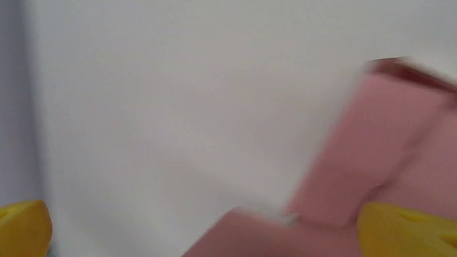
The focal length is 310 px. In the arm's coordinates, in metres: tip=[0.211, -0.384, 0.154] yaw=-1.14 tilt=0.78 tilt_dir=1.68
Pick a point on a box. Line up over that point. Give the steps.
Box: at (383, 133)
Spot straight below the gripper: (354, 124)
Gap right in the picture ≈ 0.015 m
Gap up in the picture ≈ -0.003 m
Picture right, in the arm's axes = (cos(yaw), sin(yaw)) = (cos(-1.14), sin(-1.14)) = (0.418, -0.909)
Picture up, in the arm's axes = (-sin(yaw), cos(yaw)) = (0.909, 0.418)
Move = gap right * picture right + gap up * picture up = 0.015 * (0.418, -0.909) + (-0.003) * (0.909, 0.418) = (0.004, -0.015) m
Target = tip + move = (0.211, -0.384) + (0.004, -0.015) = (0.215, -0.399) m
Distance to move = sqrt(0.004^2 + (-0.015)^2) = 0.016 m
Already lined up (within 0.02 m)? 0.016 < 0.02, so yes
